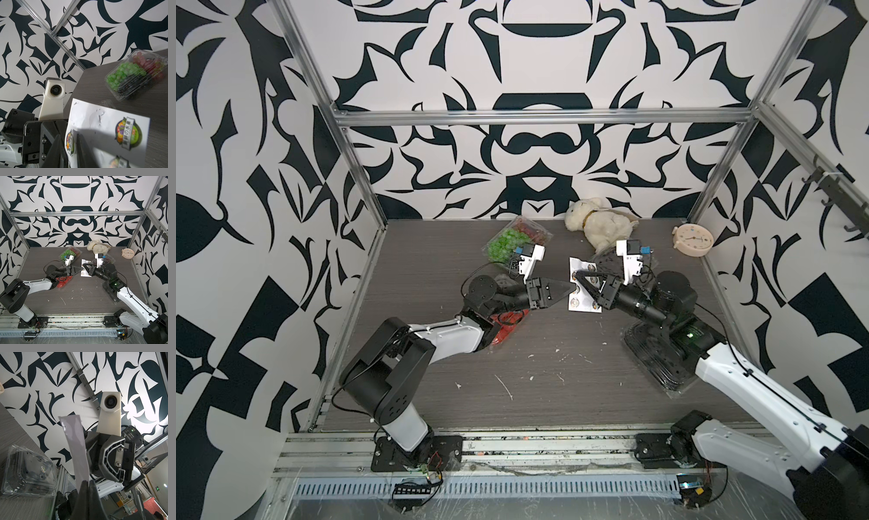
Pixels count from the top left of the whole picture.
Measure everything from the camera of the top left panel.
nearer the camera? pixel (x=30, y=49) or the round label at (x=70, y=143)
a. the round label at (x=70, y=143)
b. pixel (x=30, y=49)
a
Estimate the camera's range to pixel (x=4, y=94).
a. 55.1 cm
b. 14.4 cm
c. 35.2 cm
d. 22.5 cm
a
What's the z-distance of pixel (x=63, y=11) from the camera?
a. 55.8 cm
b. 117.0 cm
a
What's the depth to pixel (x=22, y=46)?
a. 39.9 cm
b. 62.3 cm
b
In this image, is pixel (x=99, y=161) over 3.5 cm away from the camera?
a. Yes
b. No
a
